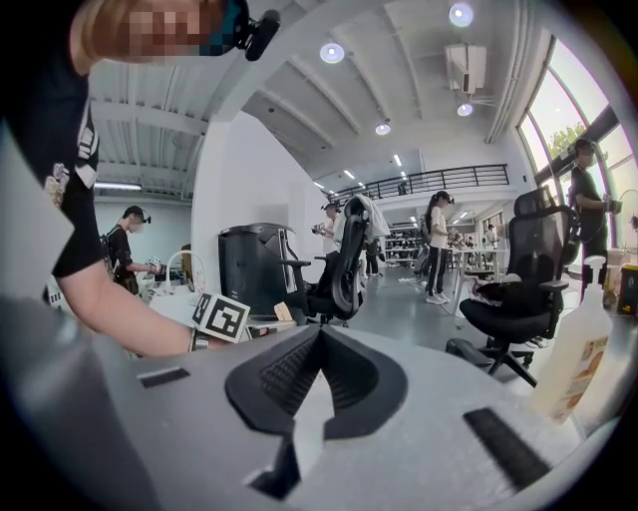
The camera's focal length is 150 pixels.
- closer to viewer the point at (244, 207) vs the point at (294, 167): The point at (244, 207)
- distance from the point at (436, 165) to the point at (415, 310): 5.73 m
- closest to lens, the point at (258, 137) or the point at (415, 310): The point at (415, 310)
- closest to lens, the point at (420, 284) or the point at (436, 165): The point at (420, 284)
- the point at (430, 162) observed depth: 4.47 m
- 3D distance between the point at (430, 162) and the point at (294, 167): 5.13 m
- 3D dist the point at (420, 284) to the point at (244, 207): 3.71 m
